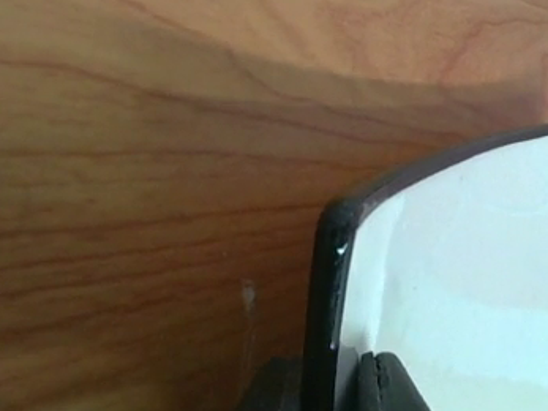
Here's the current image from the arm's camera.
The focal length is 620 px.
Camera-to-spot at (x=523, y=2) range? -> 23.3 cm
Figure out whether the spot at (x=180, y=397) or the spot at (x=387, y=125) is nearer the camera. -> The spot at (x=180, y=397)
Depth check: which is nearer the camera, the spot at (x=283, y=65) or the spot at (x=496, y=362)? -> The spot at (x=283, y=65)
